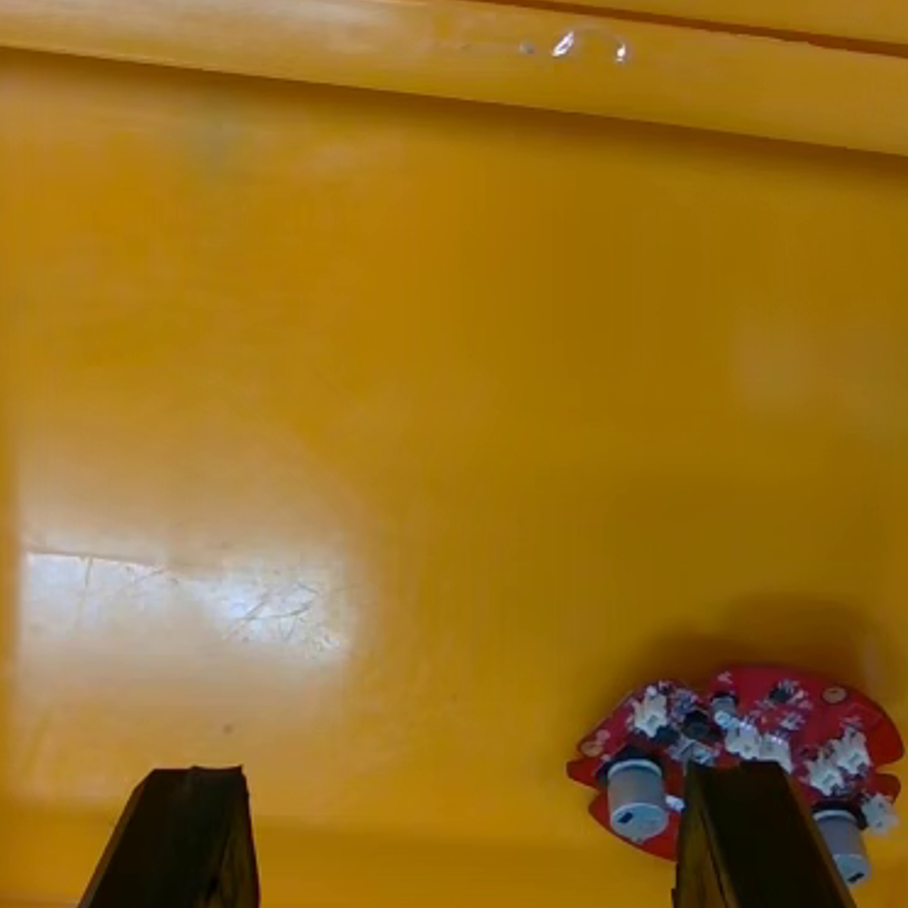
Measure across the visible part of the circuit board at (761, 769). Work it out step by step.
Actual span: about 9.4 cm
Edge pixels: (582, 742), (899, 790)
Span in the image = sqrt((899 - 582)^2 + (790 - 742)^2) = 321 px
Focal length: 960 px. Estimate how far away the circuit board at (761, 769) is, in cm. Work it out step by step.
Distance = focal length * actual span / span in the image = 960 * 9.4 / 321 = 28.1 cm
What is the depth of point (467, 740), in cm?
28.2
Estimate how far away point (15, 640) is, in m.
0.268
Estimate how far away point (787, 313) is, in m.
0.235
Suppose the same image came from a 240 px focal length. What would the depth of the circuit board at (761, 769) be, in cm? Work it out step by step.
Distance = focal length * actual span / span in the image = 240 * 9.4 / 321 = 7.0 cm
